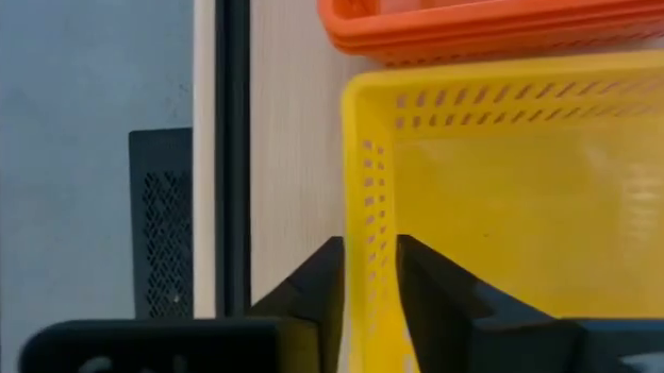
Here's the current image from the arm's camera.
If I'm looking through this camera, how far away is point (15, 335)? Answer in cm.
132.4 centimeters
Need depth of point (465, 207) from the camera. Answer in cm.
15.5 centimeters
Q: distance between point (432, 263) and point (144, 61)? Answer in cm.
136.7 centimeters
